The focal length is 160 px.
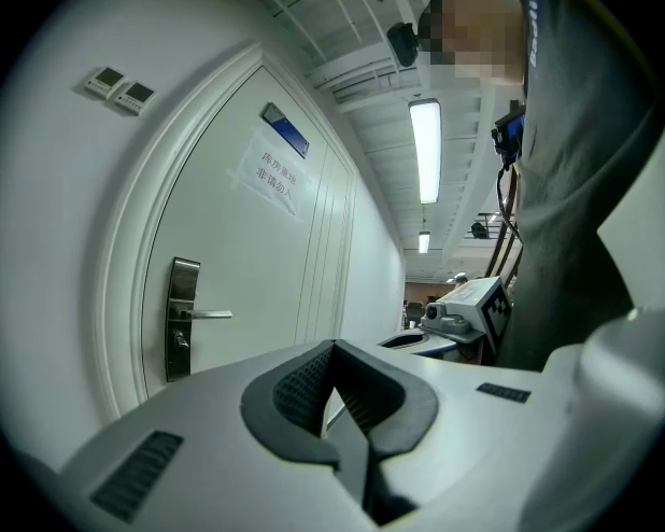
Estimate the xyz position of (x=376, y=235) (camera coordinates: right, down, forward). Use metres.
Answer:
(0.496, -0.349, 1.791)

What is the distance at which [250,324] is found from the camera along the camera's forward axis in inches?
20.25

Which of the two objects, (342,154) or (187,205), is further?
(342,154)

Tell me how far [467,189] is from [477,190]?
192mm

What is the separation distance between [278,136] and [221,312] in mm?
691

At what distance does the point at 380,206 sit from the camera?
6.385 feet

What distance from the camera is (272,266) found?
59.7 cm

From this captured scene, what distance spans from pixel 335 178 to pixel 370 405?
43.20 inches

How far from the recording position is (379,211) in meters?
1.90

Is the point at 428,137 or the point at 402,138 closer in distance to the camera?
the point at 428,137

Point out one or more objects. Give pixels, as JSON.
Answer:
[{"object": "lock plate", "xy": [182, 317]}]

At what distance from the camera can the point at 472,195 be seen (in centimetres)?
145.6

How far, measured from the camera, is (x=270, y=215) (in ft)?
1.88

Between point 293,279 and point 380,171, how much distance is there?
1.71m

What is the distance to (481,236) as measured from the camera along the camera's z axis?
12.681 feet

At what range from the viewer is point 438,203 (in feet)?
6.75

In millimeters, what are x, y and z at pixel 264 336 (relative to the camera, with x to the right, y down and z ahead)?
(-257, 268, 562)

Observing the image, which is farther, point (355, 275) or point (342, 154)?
point (355, 275)
